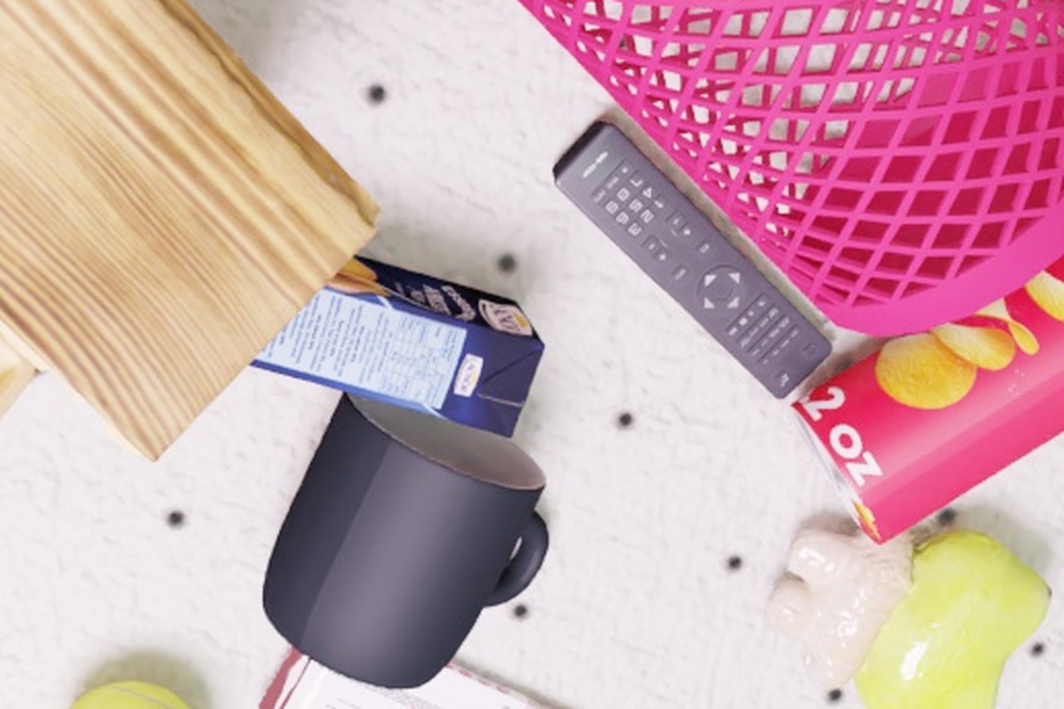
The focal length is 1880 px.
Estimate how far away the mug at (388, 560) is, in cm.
74.0
